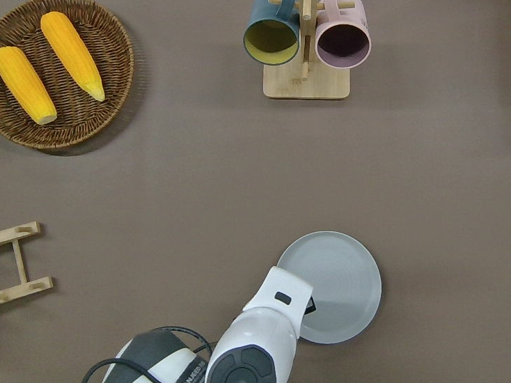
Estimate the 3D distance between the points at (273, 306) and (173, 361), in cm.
13.9
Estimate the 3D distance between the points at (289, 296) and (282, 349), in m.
0.112
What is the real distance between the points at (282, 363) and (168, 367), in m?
0.128
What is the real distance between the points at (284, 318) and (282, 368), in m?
0.110
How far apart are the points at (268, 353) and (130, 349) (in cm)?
15.9
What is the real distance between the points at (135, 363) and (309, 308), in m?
0.290
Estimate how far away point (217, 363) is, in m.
0.478
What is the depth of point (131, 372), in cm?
50.6
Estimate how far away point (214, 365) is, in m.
0.478
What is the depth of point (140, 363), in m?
0.513
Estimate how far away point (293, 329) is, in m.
0.605
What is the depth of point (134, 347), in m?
0.527
